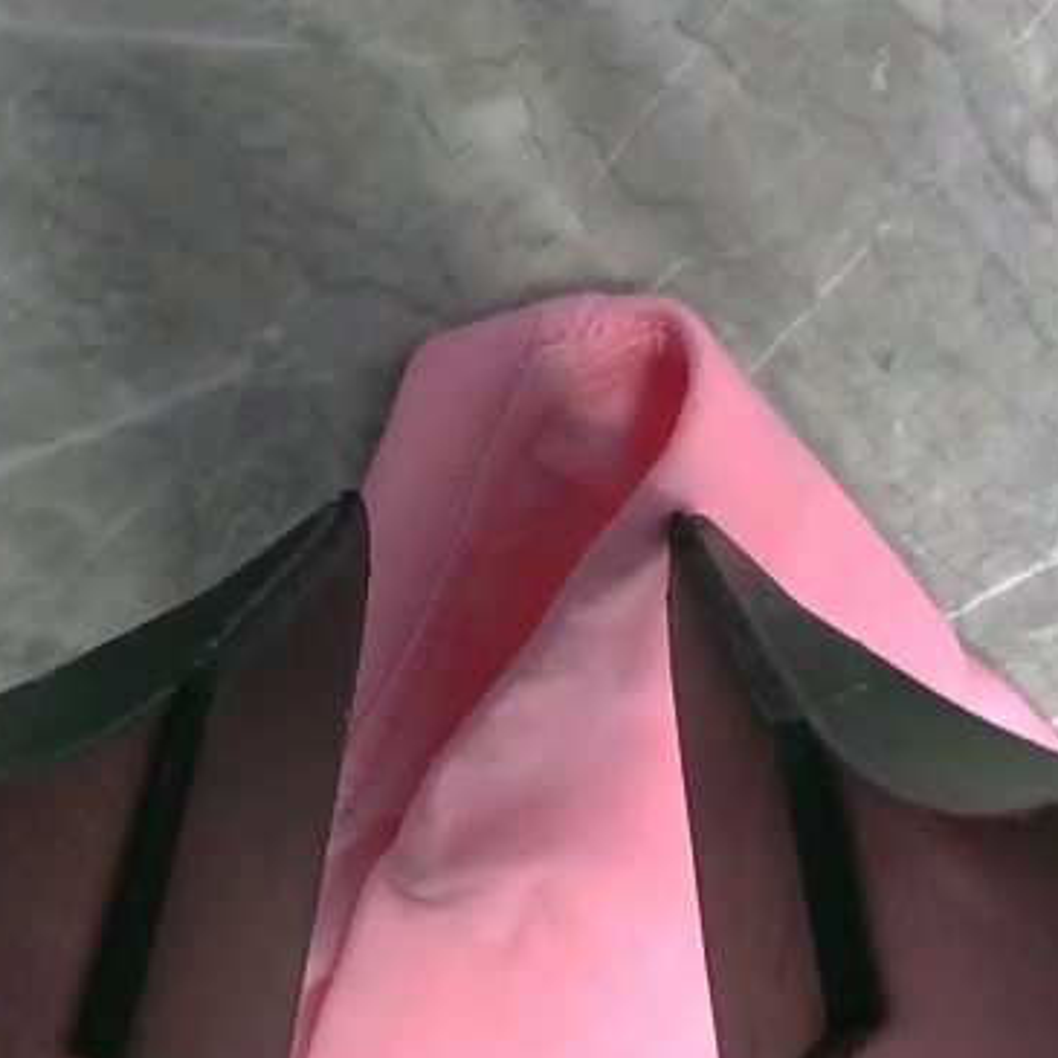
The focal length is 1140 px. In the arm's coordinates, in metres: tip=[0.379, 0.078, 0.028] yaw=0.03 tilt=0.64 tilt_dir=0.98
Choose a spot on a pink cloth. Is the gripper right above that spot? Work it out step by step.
Pink cloth: at (511, 920)
Spot straight below the gripper: (493, 505)
Offset right in the image ≈ 0.000 m
Offset up in the image ≈ -0.069 m
Image right, in the arm's axes = (cos(yaw), sin(yaw)) = (cos(0.03), sin(0.03)) = (1.000, 0.030)
Image up, in the arm's axes = (-sin(yaw), cos(yaw)) = (-0.030, 1.000)
Move = offset right × image right + offset up × image up = 0.000 × (1.000, 0.030) + (-0.069) × (-0.030, 1.000) = (0.002, -0.069) m
Target = tip + move = (0.379, 0.078) + (0.002, -0.069) = (0.381, 0.009) m
Length of the move = √(0.002² + (-0.069)²) = 0.069 m
Lined up (within 0.02 m)? 0.069 ≥ 0.02, so no
